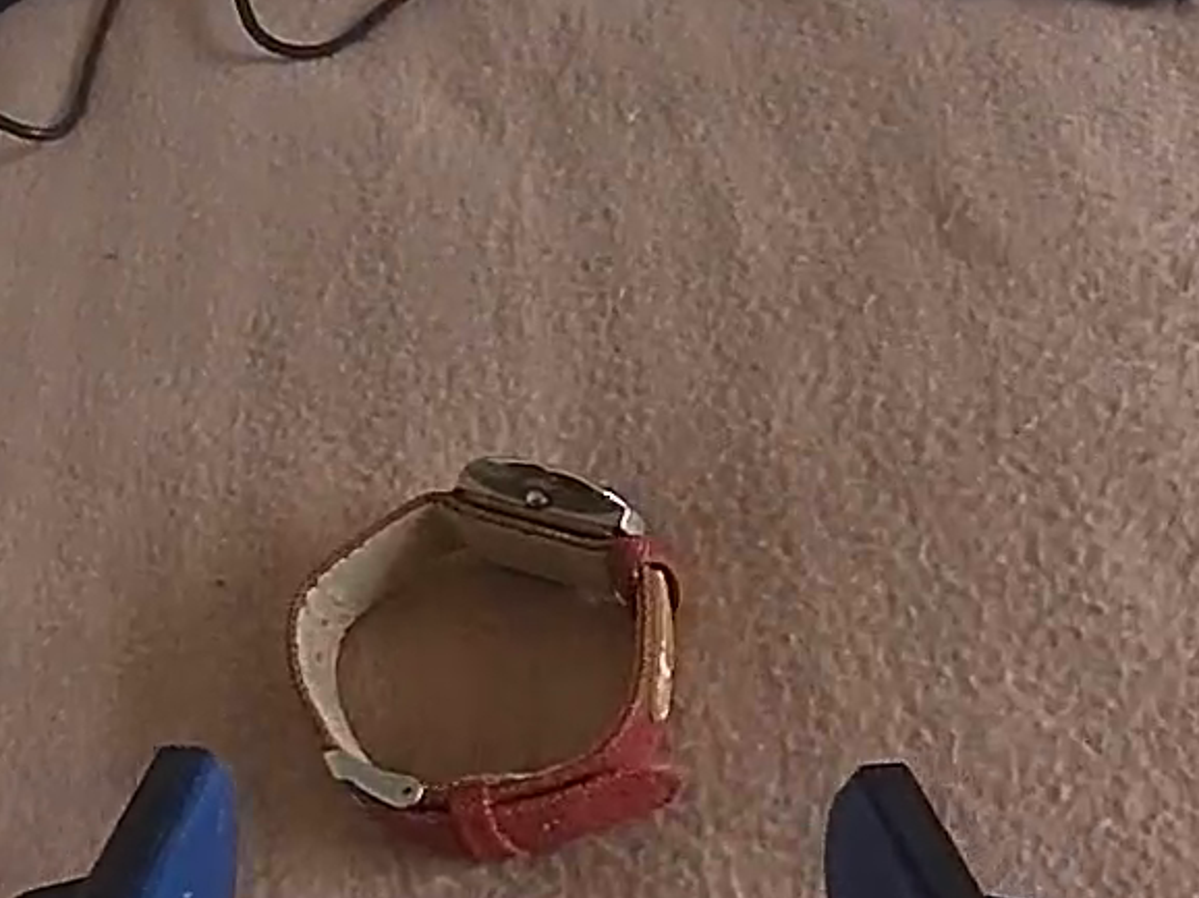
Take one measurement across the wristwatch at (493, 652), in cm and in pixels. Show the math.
True size: about 5.8 cm
Opposite edges: (437, 491), (561, 843)
Size in the image = sqrt((561 - 437)^2 + (843 - 491)^2) = 373 px
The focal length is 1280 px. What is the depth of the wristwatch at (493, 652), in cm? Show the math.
Depth = focal length * true size / size in the image = 1280 * 5.8 / 373 = 19.9 cm
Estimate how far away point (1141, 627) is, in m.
0.177
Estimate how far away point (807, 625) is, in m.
0.191
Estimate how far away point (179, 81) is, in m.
0.300
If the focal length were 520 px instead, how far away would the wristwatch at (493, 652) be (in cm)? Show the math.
Depth = focal length * true size / size in the image = 520 * 5.8 / 373 = 8.1 cm
